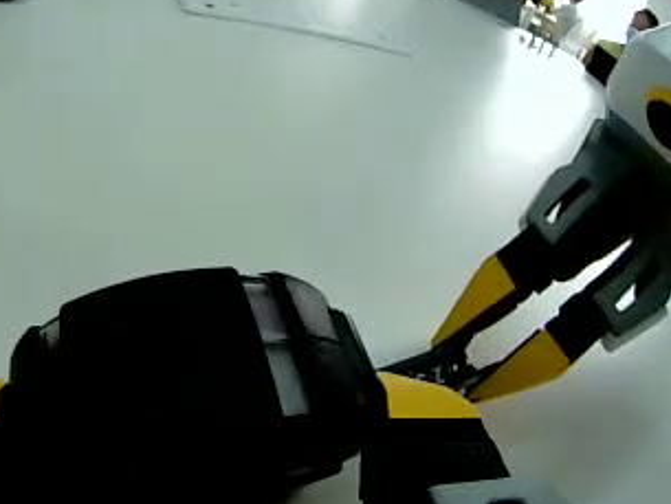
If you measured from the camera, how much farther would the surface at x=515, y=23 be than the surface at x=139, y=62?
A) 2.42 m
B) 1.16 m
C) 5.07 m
B) 1.16 m

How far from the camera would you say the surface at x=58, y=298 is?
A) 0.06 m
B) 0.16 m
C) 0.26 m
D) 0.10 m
B) 0.16 m

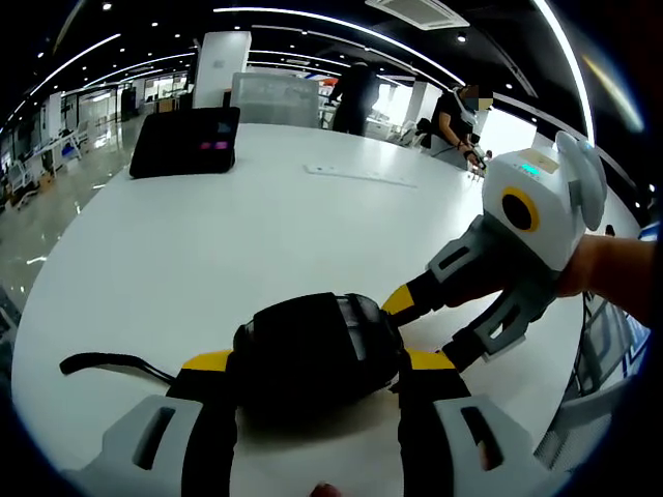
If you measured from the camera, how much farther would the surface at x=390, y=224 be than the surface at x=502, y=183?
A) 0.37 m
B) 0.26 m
B) 0.26 m

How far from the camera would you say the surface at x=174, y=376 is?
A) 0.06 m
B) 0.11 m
B) 0.11 m

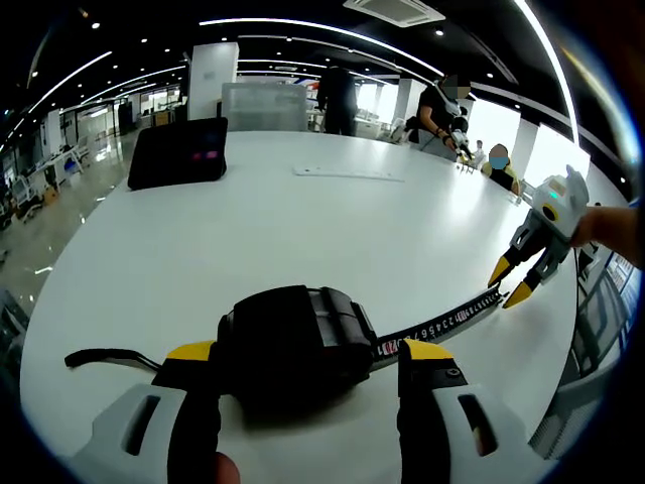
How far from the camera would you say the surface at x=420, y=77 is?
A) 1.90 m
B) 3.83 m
B) 3.83 m

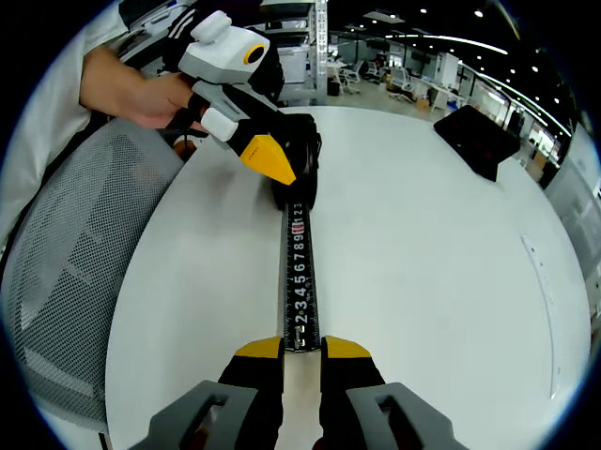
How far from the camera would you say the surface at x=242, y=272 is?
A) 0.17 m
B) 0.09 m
A) 0.17 m

